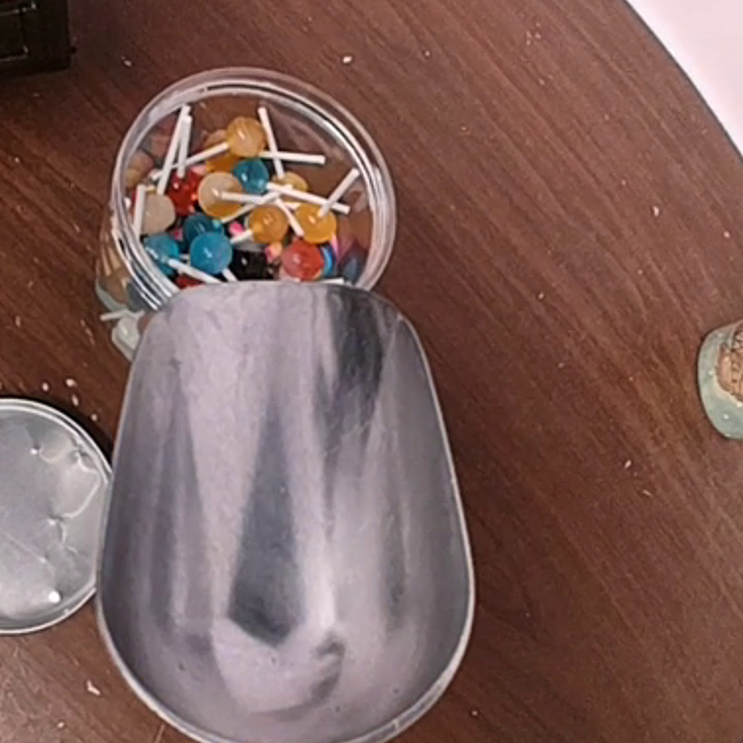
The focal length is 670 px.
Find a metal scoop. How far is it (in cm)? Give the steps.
Location: (289, 582)
Edge pixels: (100, 574), (471, 617)
Apparent span = √((471 − 100)² + (617 − 574)²) = 373 px
True span ≈ 6.3 cm
Distance = focal length × true span ÷ apparent span = 670 × 6.3 ÷ 373 = 11.3 cm
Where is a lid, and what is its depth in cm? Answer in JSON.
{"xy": [0, 490], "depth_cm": 23.8}
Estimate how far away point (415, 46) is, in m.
0.322
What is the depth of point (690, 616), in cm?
35.1
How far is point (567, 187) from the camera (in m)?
0.345
